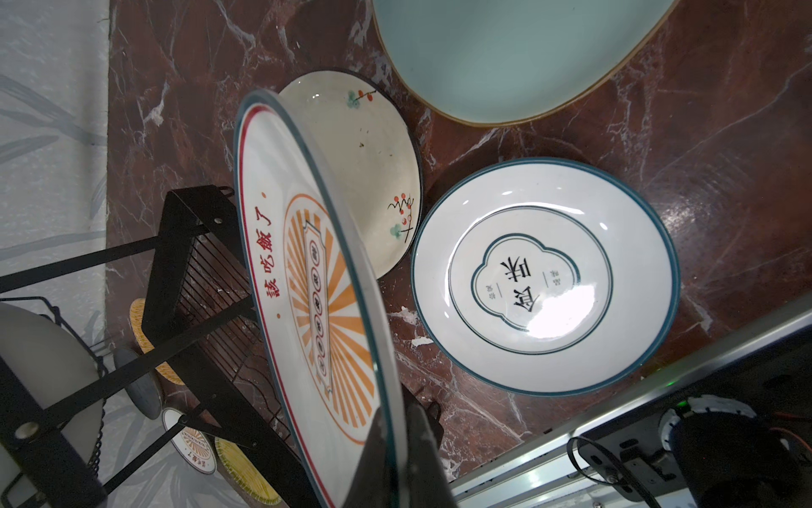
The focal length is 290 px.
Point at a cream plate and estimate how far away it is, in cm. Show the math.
Position in the image: (545, 270)
Edges: (545, 158), (545, 395)
Apparent size = 395 - 158 = 237 px
True size ~ 19.7 cm
Depth = focal length * true size / apparent size = 290 * 19.7 / 237 = 24.1 cm
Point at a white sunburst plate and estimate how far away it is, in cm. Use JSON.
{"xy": [317, 293], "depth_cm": 14.7}
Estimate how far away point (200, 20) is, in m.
0.317
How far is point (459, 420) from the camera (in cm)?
34.4
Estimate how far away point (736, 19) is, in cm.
16.8
